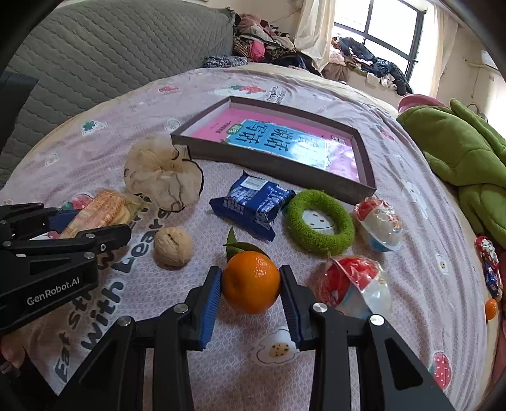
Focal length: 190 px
Nearer to camera: the strawberry-print bedsheet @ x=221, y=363, or the beige scrunchie? Answer in a sentence.
=> Between the strawberry-print bedsheet and the beige scrunchie, the lens is nearest to the strawberry-print bedsheet.
Compute the depth of the tangerine in camera coordinates. A rough figure will do. Answer in a sentence.
=> In this image, the depth of the tangerine is roughly 0.10 meters.
What's the camera depth reading for the shallow box? A rough figure will do. Answer in a sentence.
=> By my estimate, the shallow box is 0.24 meters from the camera.
Any idea how wide the tangerine is? A rough figure will do. Answer in a sentence.
=> The real-world width of the tangerine is close to 0.04 meters.
